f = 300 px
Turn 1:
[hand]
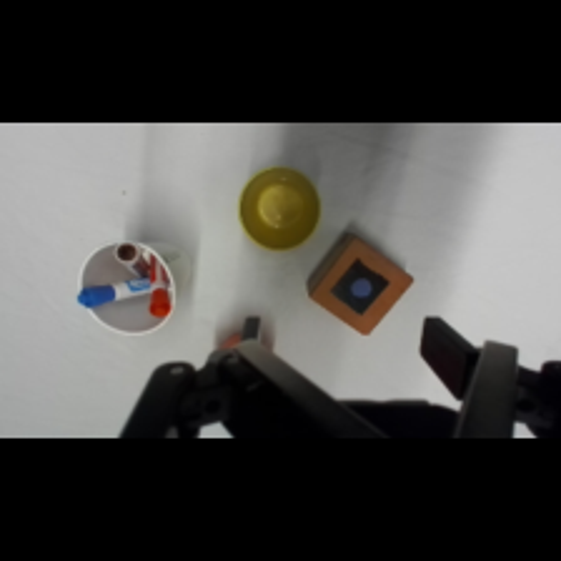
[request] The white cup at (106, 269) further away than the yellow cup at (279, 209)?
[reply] no
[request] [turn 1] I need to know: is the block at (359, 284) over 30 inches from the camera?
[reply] no
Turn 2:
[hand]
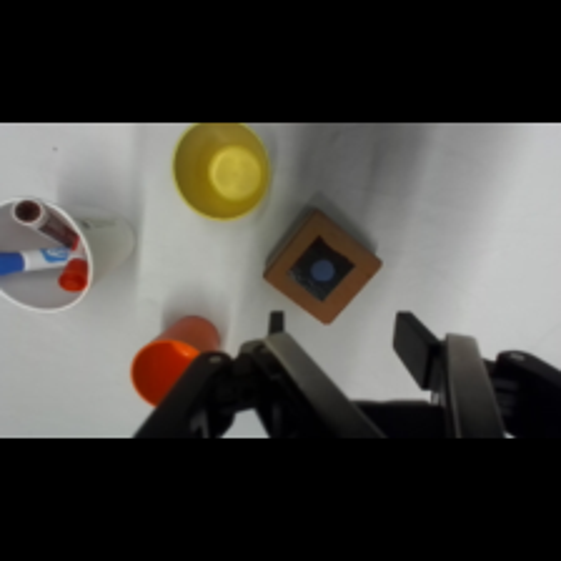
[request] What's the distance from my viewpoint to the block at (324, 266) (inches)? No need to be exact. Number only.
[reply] 12
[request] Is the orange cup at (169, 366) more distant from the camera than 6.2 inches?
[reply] yes
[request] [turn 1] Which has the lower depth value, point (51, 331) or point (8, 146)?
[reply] point (8, 146)
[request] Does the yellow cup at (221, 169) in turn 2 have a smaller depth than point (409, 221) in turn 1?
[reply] yes
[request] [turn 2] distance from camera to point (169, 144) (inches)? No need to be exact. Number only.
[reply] 13
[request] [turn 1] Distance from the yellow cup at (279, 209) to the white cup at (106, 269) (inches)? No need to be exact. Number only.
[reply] 8
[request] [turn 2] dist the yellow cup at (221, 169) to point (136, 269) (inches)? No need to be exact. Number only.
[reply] 6
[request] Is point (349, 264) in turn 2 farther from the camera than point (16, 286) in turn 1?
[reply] no
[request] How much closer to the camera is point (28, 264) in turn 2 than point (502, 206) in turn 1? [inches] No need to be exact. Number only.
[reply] 5
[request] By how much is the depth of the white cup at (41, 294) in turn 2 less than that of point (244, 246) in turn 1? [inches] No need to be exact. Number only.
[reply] 5
